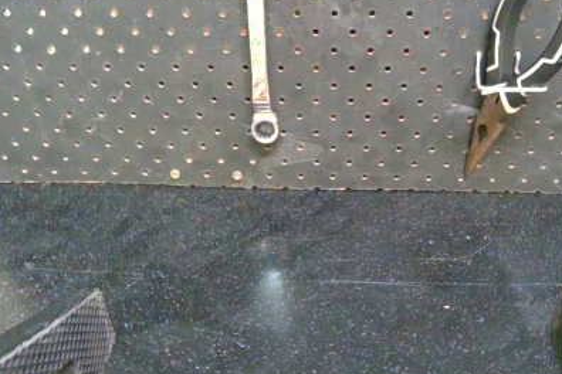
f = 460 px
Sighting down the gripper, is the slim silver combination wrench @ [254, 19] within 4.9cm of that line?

no

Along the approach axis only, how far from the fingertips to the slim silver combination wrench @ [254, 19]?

247mm

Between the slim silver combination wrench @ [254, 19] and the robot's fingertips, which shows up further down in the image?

the robot's fingertips

